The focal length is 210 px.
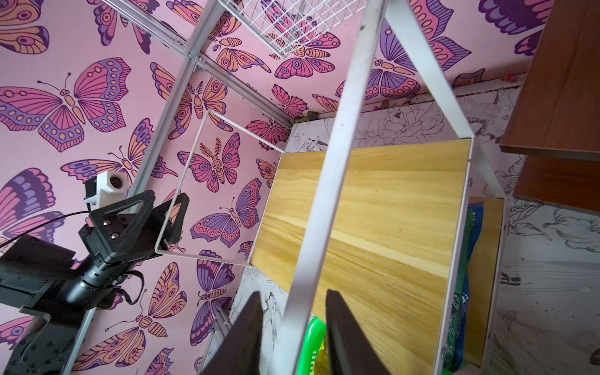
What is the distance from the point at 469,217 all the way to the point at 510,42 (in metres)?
0.269

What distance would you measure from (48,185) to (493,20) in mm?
930

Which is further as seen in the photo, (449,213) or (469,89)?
(469,89)

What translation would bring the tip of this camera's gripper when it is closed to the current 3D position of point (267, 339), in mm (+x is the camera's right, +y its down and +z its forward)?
(-77, 347, 481)

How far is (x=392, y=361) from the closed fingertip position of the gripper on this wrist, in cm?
14.2

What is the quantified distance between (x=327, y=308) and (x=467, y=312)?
304 mm

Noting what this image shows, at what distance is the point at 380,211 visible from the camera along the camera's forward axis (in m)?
0.223

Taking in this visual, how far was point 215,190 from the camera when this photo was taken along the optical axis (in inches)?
29.18

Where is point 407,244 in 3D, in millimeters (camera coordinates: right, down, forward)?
(103, 51, 193)

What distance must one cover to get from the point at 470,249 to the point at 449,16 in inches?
12.54

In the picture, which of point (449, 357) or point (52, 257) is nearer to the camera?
point (449, 357)

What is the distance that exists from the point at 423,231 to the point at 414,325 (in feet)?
0.234

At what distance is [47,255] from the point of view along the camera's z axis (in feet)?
0.869

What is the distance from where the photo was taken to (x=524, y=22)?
0.292 m

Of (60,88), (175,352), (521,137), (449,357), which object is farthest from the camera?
(175,352)

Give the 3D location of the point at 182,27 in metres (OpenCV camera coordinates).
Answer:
(-0.302, -0.390, 0.565)

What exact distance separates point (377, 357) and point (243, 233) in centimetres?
80.7

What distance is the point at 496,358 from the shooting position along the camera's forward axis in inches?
10.61

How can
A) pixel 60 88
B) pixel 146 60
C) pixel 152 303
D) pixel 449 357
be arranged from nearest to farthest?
pixel 449 357, pixel 60 88, pixel 146 60, pixel 152 303

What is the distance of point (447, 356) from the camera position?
242 millimetres

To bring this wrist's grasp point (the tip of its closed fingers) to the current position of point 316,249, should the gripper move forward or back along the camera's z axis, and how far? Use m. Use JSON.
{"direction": "back", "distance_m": 0.021}

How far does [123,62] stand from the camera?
0.558m

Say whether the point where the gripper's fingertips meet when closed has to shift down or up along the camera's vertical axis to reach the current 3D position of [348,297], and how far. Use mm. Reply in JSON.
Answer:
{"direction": "down", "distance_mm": 60}

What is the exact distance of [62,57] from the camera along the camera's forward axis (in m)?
0.494

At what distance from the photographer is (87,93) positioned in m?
0.526

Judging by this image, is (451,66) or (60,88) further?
(60,88)

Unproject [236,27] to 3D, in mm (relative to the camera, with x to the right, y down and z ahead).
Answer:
(-140, -347, 501)
